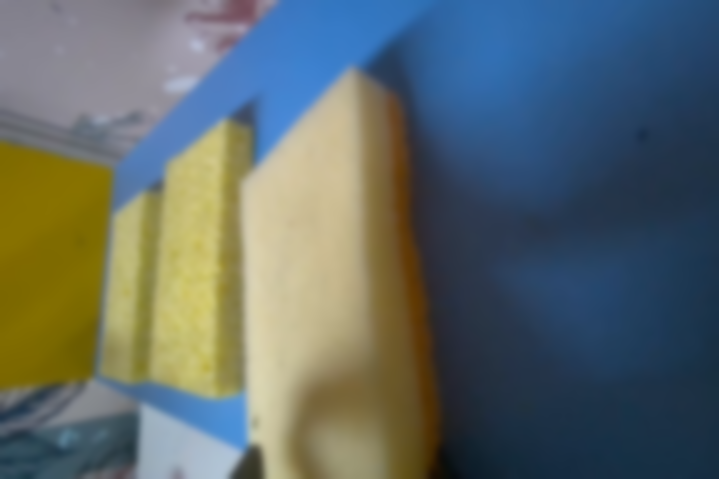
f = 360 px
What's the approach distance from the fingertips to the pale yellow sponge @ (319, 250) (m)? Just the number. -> 0.025
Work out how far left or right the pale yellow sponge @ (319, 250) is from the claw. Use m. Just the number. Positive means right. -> -0.005
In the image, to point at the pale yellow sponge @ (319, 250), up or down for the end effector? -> up
